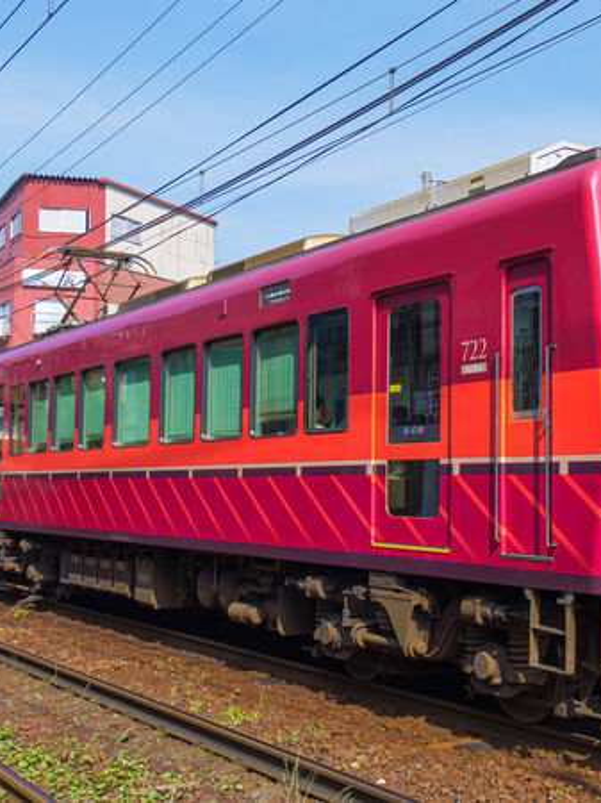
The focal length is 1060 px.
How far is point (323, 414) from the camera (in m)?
7.99
